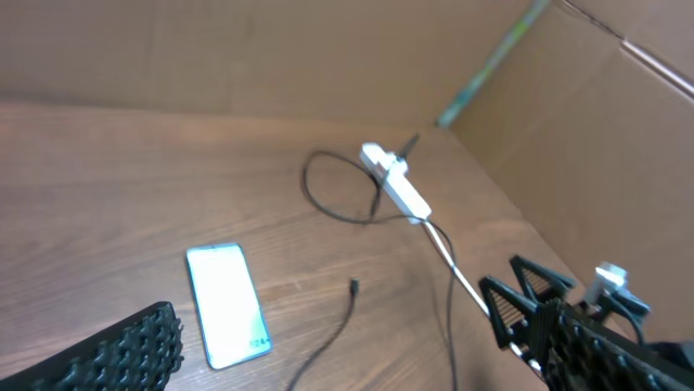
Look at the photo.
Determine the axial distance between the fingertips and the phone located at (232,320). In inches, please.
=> 10.0
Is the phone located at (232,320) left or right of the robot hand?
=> left
